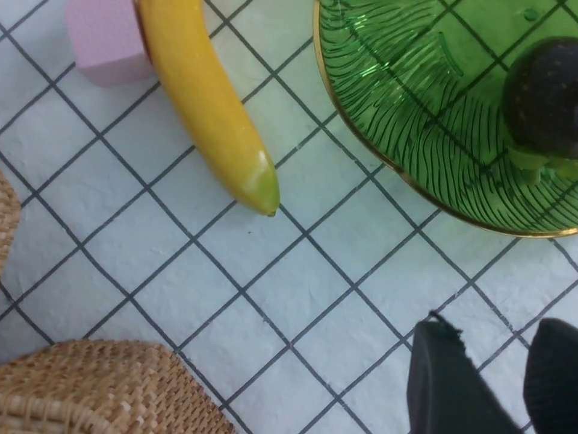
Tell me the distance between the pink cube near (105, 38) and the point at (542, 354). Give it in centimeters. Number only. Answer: 25.6
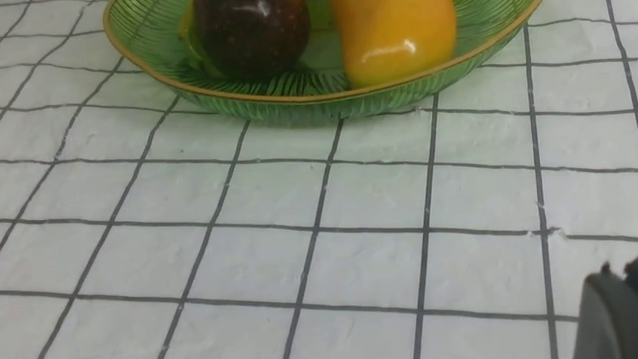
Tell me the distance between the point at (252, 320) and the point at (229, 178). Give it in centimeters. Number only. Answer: 8.2
